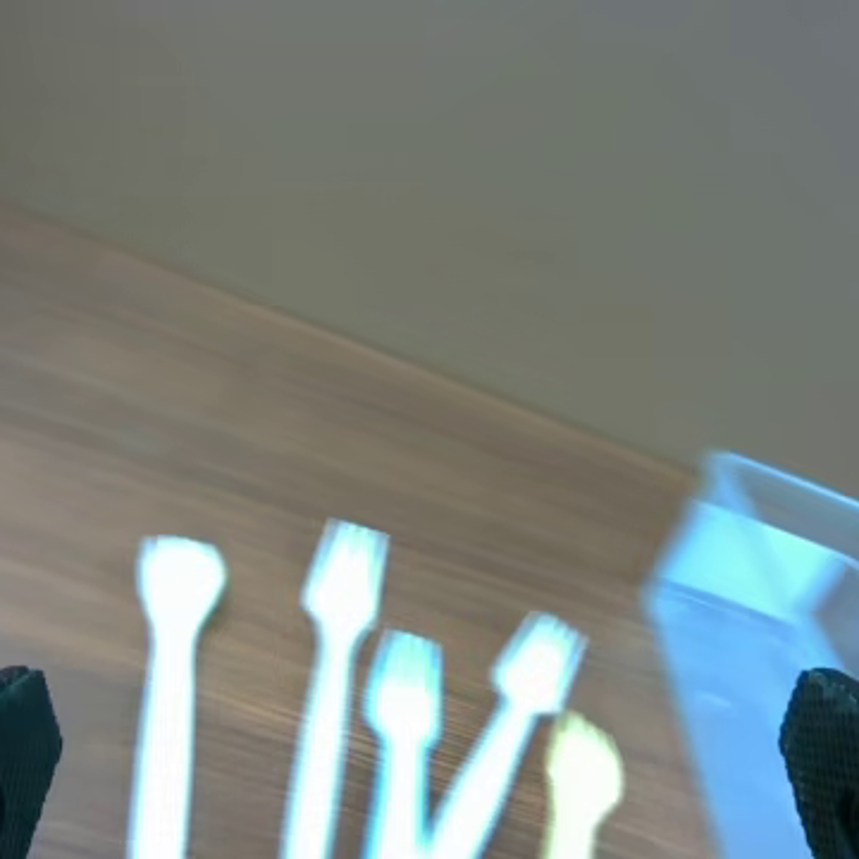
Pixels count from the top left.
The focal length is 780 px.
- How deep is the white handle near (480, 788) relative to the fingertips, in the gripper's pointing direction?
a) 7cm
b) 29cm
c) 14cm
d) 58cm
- c
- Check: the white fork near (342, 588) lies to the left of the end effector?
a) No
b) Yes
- b
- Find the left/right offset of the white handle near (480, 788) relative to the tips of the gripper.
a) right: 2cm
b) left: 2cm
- a
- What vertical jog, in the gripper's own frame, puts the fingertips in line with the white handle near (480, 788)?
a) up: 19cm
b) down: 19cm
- b
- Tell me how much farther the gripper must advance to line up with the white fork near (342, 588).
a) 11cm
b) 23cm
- b
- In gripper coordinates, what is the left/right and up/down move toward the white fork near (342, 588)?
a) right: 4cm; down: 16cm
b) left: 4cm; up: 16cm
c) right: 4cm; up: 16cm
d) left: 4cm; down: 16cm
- d
